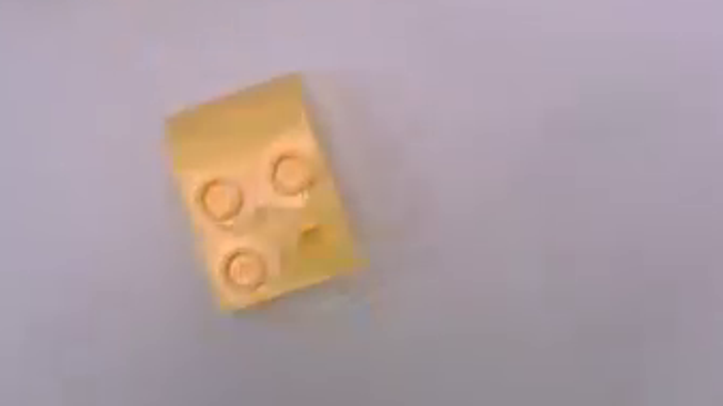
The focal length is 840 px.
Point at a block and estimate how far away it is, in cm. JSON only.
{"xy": [266, 193], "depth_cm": 17.0}
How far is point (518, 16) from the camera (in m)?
0.202
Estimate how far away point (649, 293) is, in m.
0.191
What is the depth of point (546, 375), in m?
0.188
